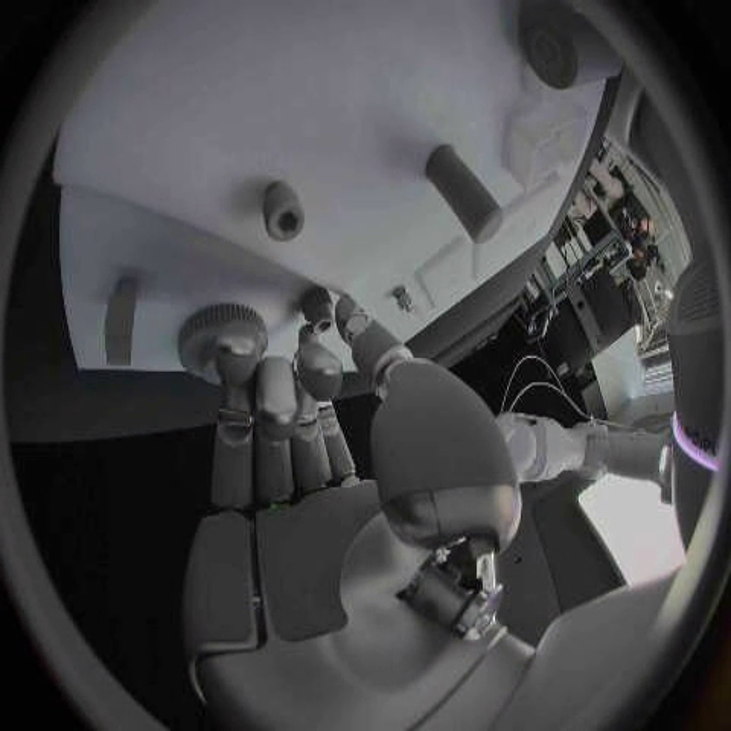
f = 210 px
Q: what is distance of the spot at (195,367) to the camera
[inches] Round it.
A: 4 inches
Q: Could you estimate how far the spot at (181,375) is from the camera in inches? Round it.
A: 5 inches
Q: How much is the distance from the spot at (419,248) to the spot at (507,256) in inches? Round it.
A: 8 inches
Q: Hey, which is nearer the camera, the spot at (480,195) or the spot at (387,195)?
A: the spot at (480,195)
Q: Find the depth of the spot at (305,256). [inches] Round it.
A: 4 inches
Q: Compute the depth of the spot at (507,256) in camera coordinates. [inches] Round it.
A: 9 inches
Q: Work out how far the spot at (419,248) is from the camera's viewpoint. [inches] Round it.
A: 6 inches
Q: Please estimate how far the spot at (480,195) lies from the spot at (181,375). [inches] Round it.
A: 9 inches
